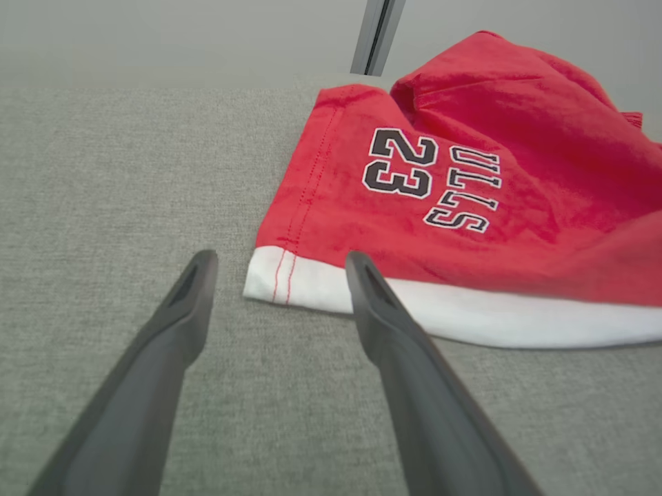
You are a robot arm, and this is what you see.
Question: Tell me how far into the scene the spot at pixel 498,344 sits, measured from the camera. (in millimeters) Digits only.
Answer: 140

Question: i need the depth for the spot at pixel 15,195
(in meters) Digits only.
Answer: 0.135

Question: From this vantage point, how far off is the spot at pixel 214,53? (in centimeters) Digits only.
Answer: 56.5

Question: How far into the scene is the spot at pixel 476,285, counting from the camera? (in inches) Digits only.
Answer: 5.7

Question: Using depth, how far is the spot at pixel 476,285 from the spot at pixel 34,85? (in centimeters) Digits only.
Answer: 30.8

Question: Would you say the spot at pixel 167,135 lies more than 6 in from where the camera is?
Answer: yes

